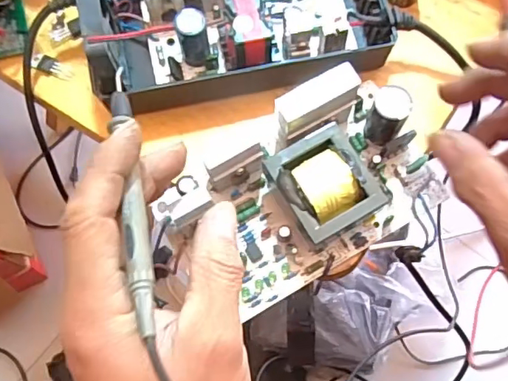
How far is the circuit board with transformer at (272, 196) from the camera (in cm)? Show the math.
Opposite edges: (155, 263), (415, 133)
Physical span ≈ 16.2 cm
Span in the image = √((415 − 155)² + (263 − 133)²) = 291 px
Focal length ≈ 530 px
Depth = focal length × physical span / span in the image = 530 × 16.2 / 291 = 29.5 cm
